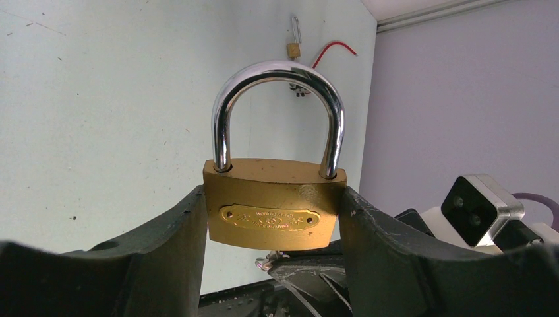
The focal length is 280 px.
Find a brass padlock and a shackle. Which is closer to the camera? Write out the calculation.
Brass padlock: at (274, 197), depth ≈ 13.0 cm
Shackle: at (284, 70), depth ≈ 10.4 cm
Compare the depths: 10.4 < 13.0
Closer: shackle
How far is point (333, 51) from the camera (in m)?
0.67
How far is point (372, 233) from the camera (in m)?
0.09
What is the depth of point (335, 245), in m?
0.20
